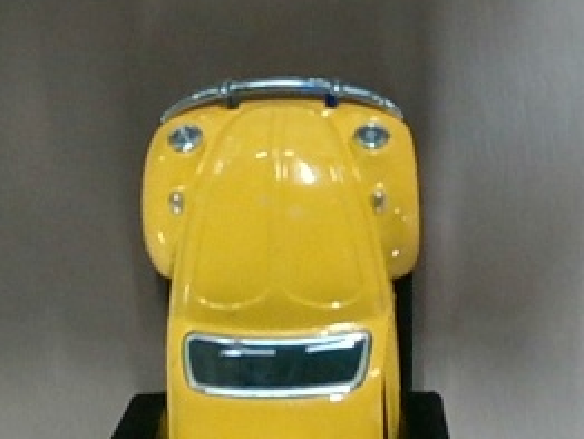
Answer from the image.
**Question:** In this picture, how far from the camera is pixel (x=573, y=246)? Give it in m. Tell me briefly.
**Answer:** The z-distance from the camera to pixel (x=573, y=246) is 0.159 metres.

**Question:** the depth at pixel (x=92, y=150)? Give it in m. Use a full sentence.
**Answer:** From where the picture was taken, pixel (x=92, y=150) is about 0.160 metres away.

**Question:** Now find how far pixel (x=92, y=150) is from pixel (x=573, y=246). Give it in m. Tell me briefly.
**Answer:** The estimated distance from pixel (x=92, y=150) to pixel (x=573, y=246) is 0.091 metres.

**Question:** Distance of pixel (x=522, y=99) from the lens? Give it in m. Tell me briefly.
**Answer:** The photo places pixel (x=522, y=99) at a depth of 0.151 metres.

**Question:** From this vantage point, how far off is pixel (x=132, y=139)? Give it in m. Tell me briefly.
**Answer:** The scene depth at pixel (x=132, y=139) is 0.159 metres.

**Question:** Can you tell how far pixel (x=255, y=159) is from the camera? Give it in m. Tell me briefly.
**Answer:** Looking through the camera, pixel (x=255, y=159) is about 0.130 metres away.

